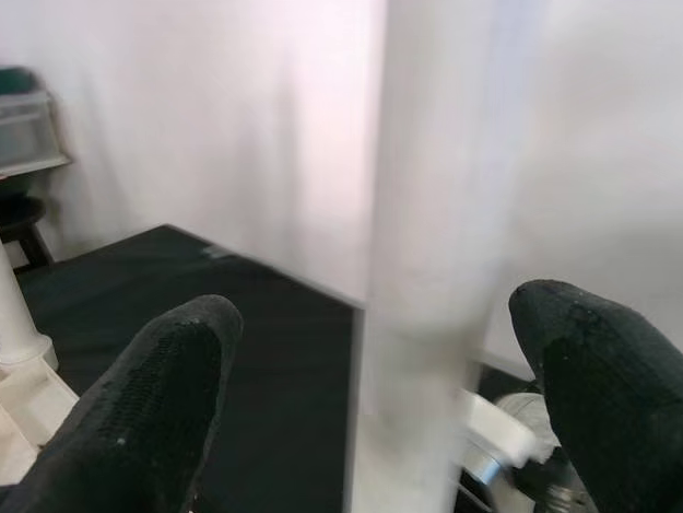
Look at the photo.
How far back from the lens is the spot at (593, 485)?
A) 0.100 m
B) 0.071 m
B
Is the spot at (183, 225) nearer to the camera than the spot at (578, 470), or the other way round?
A) the spot at (183, 225)
B) the spot at (578, 470)
B
Compute the norm of the vector from the spot at (593, 485) to the spot at (183, 225).
A) 3.340 m
B) 0.739 m
C) 1.571 m
D) 7.100 m
B
distance camera the spot at (581, 447)
A) 0.133 m
B) 0.073 m
B
